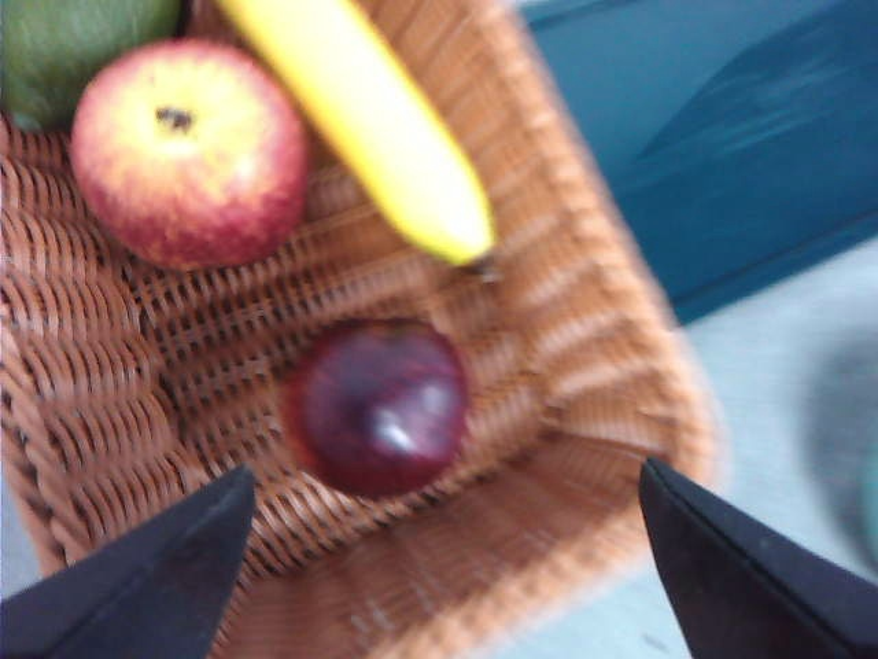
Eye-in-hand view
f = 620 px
the banana @ (364,124) offset above or below gripper aim (wrist camera)	62 mm up
alignment offset from the tool axis to the red-yellow peach-like fruit @ (190,153)	74 mm to the left, then 56 mm up
gripper advance needed to reach the plum @ (377,404)	50 mm
sideways offset of the plum @ (377,404) from fingertips	21 mm to the left
tool-frame move to the green fruit @ (76,47)	119 mm to the left, then 86 mm up, then 111 mm forward
the banana @ (364,124) left-right offset from the fingertips	31 mm to the left
the red-yellow peach-like fruit @ (190,153) z distance from camera	177 mm
the wicker basket @ (576,345) lateral offset from the fingertips	46 mm to the right
